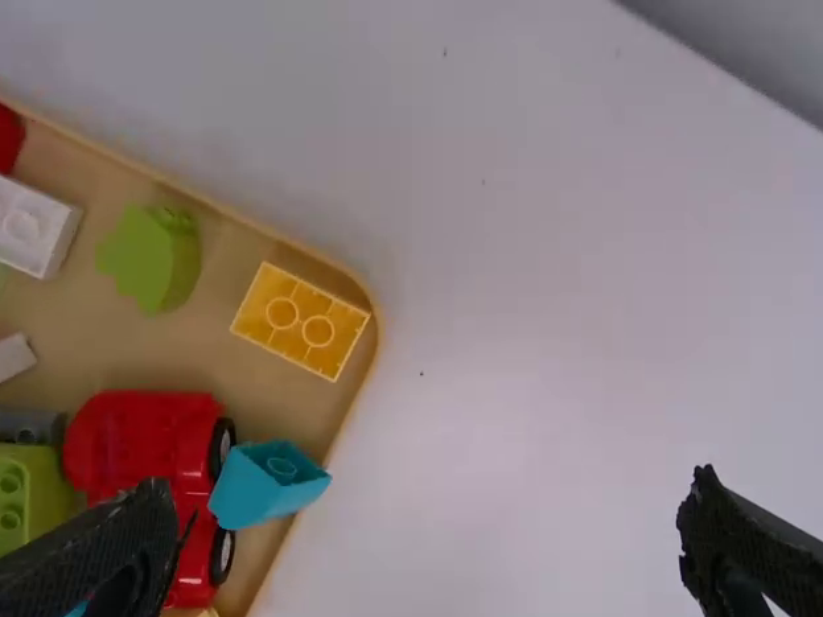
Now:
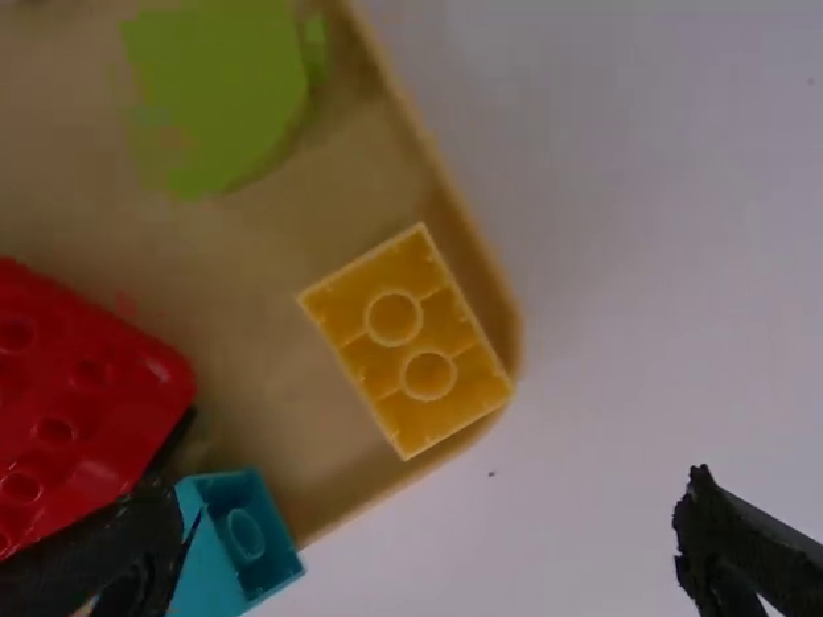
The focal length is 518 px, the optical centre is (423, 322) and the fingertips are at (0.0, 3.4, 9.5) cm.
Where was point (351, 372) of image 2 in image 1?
[280, 352]
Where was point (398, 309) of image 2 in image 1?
[283, 307]
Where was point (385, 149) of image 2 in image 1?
[240, 239]
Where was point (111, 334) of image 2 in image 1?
[165, 401]
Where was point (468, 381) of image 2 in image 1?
[340, 322]
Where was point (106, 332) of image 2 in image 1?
[162, 401]
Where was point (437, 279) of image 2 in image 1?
[291, 281]
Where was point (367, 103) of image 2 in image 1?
[222, 224]
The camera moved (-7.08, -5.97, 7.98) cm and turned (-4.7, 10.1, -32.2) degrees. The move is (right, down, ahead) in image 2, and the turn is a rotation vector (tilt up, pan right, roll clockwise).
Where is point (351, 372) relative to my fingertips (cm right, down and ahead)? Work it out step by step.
Same point in image 1: (280, 352)
Lens distortion: small
Corrected for the turn = (280, 352) rotated by (4.7, -10.1, 32.2) degrees = (198, 199)
Disparity in y = 199 - 372 = -173 px
Pixels from centre = 199 - 322 = -123 px
Depth = (focal length * move down - pixels from centre * move ahead) / disparity = (518 * (-5.97) - (-123) * 7.98) / (-173) = (-3092.46 - (-981.54)) / (-173) = -2110.92 / (-173) = 12.2 cm
Right of the camera = (x - centre x) * depth / focal length = (351 - 423) * 12.2 / 518 = -1.7 cm
Down from the camera = (y - centre y) * depth / focal length = (372 - 322) * 12.2 / 518 = 1.2 cm
Offset = (right, down, depth) - fingertips = (-1.7, 1.2, 12.2) - (0.0, 3.4, 9.5) = (-1.7, -2.2, 2.7) cm
Would closing now pinch that exact spot? no
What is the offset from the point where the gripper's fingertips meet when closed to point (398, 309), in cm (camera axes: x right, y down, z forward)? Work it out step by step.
Same point in image 1: (283, 307)
Lens distortion: small
Corrected for the turn = (283, 307) rotated by (4.7, -10.1, 32.2) degrees = (226, 160)
Disparity in x = 226 - 398 = -172 px
Pixels from centre = 226 - 423 = -197 px
Depth = (focal length * move right - pixels from centre * move ahead) / disparity = (518 * (-7.08) - (-197) * 7.98) / (-172) = (-3667.44 - (-1572.06)) / (-172) = -2095.38 / (-172) = 12.2 cm
Right of the camera = (x - centre x) * depth / focal length = (398 - 423) * 12.2 / 518 = -0.6 cm
Down from the camera = (y - centre y) * depth / focal length = (309 - 322) * 12.2 / 518 = -0.3 cm
Offset = (right, down, depth) - fingertips = (-0.6, -0.3, 12.2) - (0.0, 3.4, 9.5) = (-0.6, -3.7, 2.7) cm
Would closing now pinch that exact spot? no
